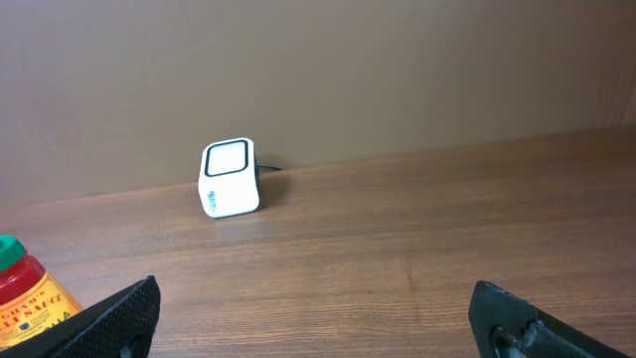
Point (434, 253) appears at a camera distance of 0.37 m.
In this photo, of point (437, 46) and point (90, 196), the more distant one is point (90, 196).
From the viewpoint of this photo, point (550, 333) is 0.06 m away.
Judging by eye, point (300, 67) is 0.56 m from the camera.
From where the picture was taken, point (292, 46) is about 0.54 m away.
The segment joining point (292, 46) and point (300, 67) has a length of 0.04 m.
In this image, the depth of point (527, 322) is roughly 0.07 m.
